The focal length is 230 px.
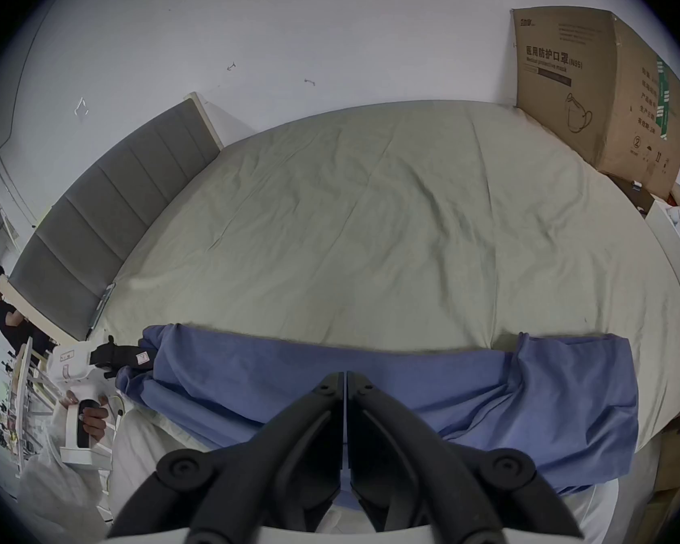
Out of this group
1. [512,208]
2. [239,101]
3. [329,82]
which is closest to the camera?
[512,208]

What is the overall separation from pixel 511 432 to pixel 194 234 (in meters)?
0.64

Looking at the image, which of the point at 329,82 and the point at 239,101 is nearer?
the point at 329,82

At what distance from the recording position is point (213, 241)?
1.385ft

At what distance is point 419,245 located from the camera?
0.28m

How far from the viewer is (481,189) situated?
0.33 metres

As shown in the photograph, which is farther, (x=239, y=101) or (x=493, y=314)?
(x=239, y=101)

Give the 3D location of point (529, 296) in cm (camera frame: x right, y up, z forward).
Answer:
(21.5, -2.5, 20.2)

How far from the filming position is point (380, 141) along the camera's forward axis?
0.52 metres

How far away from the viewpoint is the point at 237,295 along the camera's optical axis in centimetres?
31.2

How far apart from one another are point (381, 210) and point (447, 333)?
8.32 inches

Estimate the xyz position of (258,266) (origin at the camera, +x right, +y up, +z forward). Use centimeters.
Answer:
(-12.5, 0.8, 33.6)

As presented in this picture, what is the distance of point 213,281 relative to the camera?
34.5 centimetres

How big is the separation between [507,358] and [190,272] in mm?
501

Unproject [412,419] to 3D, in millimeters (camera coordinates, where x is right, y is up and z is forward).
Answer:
(24, -49, 63)

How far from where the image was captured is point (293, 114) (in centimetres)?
91.4

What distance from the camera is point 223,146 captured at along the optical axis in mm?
1050

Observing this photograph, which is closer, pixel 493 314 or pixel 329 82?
pixel 493 314

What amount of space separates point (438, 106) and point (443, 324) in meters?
0.86

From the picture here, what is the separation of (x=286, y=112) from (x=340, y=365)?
113.3 centimetres

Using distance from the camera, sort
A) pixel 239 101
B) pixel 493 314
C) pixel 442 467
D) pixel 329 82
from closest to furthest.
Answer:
pixel 442 467
pixel 493 314
pixel 329 82
pixel 239 101

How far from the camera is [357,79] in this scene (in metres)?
0.76

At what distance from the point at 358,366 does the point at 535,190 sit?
1.377 feet
